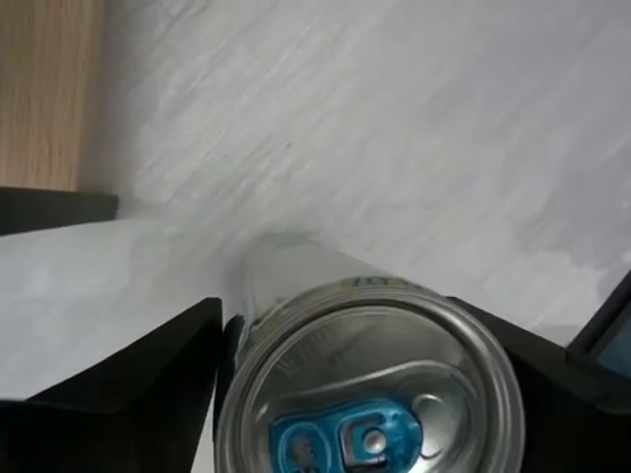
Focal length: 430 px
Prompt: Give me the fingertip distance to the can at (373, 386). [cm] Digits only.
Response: 3

